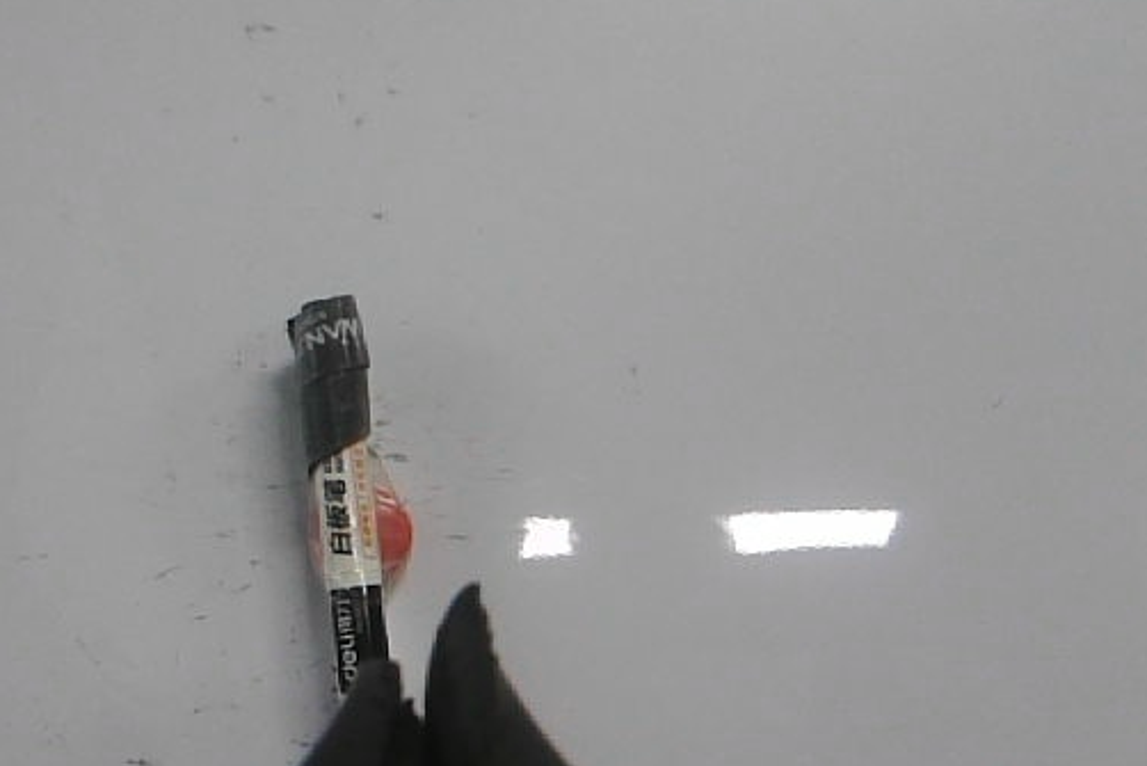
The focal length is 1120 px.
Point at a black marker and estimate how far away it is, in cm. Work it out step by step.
Pixel: (327, 337)
Opposite edges: (311, 498), (374, 490)
Size in pixels = sqrt((374 - 311)^2 + (498 - 490)^2) = 64 px
Physical size: about 1.8 cm
Depth = focal length * physical size / size in pixels = 1120 * 1.8 / 64 = 31.5 cm
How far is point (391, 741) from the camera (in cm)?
10.5
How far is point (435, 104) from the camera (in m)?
0.348
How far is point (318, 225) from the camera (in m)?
0.343
